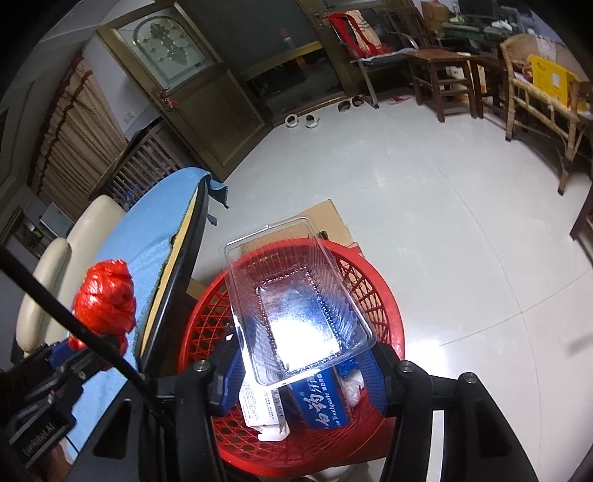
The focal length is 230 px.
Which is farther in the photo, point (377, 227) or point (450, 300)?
point (377, 227)

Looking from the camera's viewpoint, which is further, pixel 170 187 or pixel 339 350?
pixel 170 187

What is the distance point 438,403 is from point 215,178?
2166 mm

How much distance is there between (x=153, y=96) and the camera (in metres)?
1.151

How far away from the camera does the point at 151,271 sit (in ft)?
0.940

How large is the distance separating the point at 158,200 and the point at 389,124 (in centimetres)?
157.3

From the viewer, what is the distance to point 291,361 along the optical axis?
0.399 feet

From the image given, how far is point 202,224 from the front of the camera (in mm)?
324

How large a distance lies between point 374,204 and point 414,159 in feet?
1.347

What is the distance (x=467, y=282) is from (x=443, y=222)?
0.286 m

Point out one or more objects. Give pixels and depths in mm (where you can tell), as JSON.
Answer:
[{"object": "clear plastic tray", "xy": [297, 296]}, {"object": "blue toothpaste box", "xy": [326, 400], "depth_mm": 185}, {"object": "white printed carton", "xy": [259, 404], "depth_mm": 191}, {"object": "red lattice basket", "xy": [374, 293], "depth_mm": 198}]

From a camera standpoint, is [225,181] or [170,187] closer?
[170,187]

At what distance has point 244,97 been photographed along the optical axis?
1.869 m

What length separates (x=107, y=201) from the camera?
83.5 cm

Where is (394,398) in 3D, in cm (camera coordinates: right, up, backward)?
(3.3, -4.8, -6.4)

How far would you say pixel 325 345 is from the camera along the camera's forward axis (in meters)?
0.124

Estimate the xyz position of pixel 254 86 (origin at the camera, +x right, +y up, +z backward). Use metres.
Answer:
(-0.500, 1.951, -1.992)

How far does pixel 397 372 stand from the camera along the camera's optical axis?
0.073 meters
